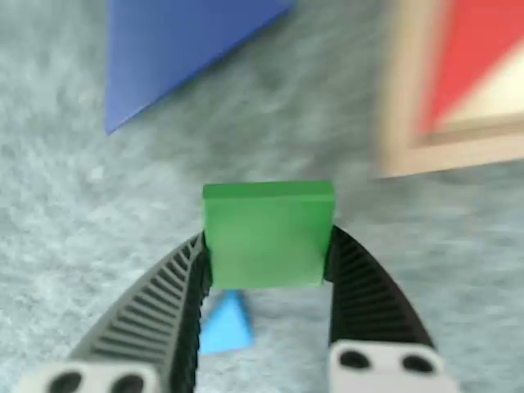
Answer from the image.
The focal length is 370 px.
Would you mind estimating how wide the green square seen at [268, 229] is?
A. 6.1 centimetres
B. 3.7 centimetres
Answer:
B. 3.7 centimetres
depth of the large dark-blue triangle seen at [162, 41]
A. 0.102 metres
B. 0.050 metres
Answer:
A. 0.102 metres
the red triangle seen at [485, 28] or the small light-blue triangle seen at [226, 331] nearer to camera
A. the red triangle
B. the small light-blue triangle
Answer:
A. the red triangle
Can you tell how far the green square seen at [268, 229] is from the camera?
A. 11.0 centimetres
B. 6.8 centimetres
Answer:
A. 11.0 centimetres
